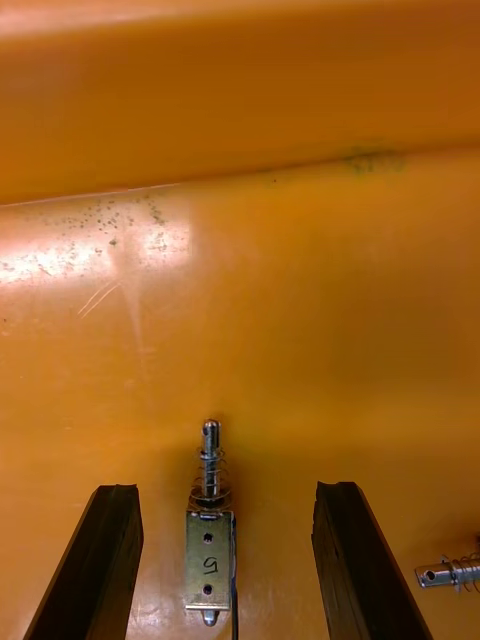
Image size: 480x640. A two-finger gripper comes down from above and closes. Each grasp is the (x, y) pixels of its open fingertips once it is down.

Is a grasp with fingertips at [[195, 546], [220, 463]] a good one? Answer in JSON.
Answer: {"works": false, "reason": "too_narrow"}

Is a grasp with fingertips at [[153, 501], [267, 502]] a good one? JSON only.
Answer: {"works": true}

